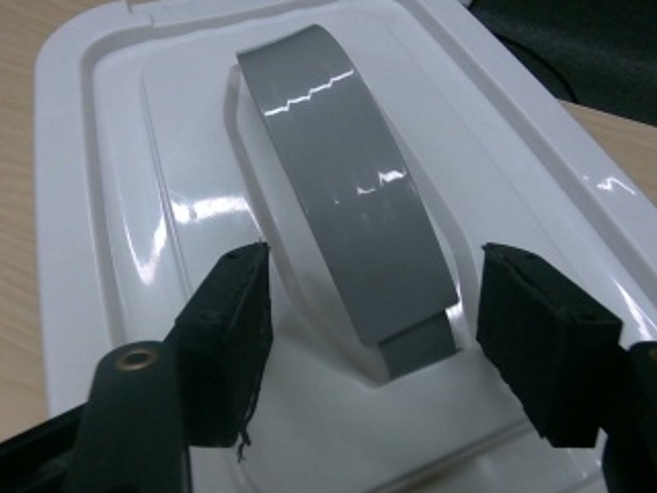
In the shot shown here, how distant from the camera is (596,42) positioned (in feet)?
4.63

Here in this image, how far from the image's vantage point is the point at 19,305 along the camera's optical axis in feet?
0.85

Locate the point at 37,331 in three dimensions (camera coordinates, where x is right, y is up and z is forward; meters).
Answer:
(-0.162, -0.048, 0.251)

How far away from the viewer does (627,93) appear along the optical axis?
4.196ft

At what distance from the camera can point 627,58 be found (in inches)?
53.83

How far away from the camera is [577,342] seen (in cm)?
6.6

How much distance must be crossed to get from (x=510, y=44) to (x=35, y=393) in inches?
61.93

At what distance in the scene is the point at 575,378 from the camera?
0.07 m

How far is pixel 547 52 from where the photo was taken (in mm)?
1386

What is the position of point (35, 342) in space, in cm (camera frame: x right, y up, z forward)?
(-16.1, -5.3, 24.8)

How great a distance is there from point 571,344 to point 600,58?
1652 millimetres

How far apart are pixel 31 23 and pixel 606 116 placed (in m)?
0.50

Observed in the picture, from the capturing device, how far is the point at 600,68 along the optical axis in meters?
1.34

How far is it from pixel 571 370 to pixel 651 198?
0.30 metres
